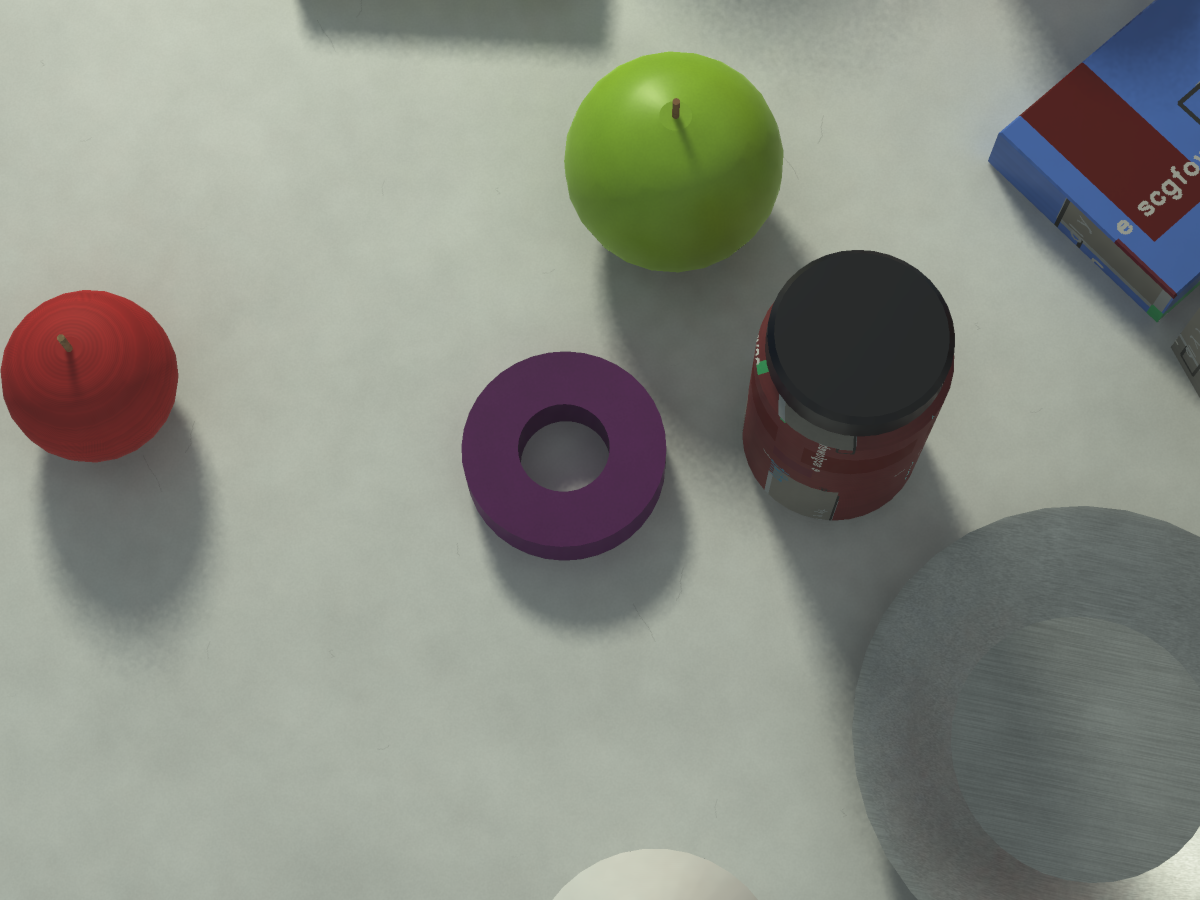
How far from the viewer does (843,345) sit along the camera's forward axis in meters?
0.609

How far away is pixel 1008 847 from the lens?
0.664 metres

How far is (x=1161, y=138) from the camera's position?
0.719m

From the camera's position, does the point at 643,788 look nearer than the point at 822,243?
Yes

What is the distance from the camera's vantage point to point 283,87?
758mm

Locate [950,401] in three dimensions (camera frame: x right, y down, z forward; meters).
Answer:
(0.126, -0.017, 0.716)

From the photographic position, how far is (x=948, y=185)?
29.19 inches

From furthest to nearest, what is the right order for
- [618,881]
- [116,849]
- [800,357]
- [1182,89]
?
[1182,89] → [116,849] → [800,357] → [618,881]

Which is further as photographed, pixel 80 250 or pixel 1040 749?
pixel 80 250

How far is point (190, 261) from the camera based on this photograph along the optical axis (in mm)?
737

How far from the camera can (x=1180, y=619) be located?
681 mm

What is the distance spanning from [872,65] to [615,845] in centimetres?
30.9

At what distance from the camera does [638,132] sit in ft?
2.207

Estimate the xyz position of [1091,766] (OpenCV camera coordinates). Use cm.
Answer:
(16.6, 10.7, 67.1)

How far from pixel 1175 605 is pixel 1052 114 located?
0.183 metres

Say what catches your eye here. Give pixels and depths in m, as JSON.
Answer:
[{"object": "jar", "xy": [847, 383], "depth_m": 0.606}]

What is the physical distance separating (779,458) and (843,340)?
0.203 feet

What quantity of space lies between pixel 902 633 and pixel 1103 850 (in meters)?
0.097
